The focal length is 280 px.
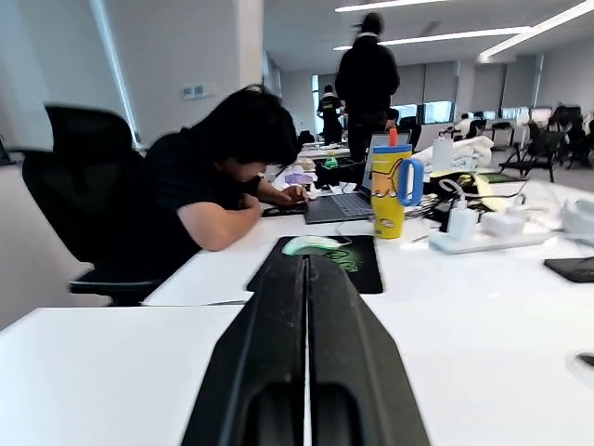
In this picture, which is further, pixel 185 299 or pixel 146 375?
pixel 185 299

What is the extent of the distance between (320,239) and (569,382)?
43.9 cm

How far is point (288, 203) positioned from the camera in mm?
1035

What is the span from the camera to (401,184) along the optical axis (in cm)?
60.3

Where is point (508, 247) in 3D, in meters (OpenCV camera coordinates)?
(0.418, 0.007, 0.574)

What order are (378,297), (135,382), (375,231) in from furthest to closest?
(375,231) > (378,297) > (135,382)

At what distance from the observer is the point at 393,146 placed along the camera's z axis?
0.602 metres

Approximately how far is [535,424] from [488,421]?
0.121 feet

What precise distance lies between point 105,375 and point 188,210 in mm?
428

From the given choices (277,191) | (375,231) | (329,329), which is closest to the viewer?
(329,329)

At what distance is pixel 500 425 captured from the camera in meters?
0.237

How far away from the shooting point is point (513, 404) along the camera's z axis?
25.4 centimetres

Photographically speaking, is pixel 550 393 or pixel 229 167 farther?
pixel 229 167

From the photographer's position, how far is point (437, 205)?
0.812 m

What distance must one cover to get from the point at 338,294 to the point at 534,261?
607 millimetres

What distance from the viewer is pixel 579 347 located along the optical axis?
30.8cm

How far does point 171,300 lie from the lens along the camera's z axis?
0.476 metres

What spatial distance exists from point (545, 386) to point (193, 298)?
46.8 centimetres

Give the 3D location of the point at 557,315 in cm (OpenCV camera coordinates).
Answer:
(33.2, 9.3, 36.6)

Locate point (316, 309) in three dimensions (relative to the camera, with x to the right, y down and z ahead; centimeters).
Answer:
(0.3, 1.6, 6.6)

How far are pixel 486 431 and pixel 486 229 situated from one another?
0.452 m

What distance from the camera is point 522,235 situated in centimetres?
57.0

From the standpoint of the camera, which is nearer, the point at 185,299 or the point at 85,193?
the point at 185,299
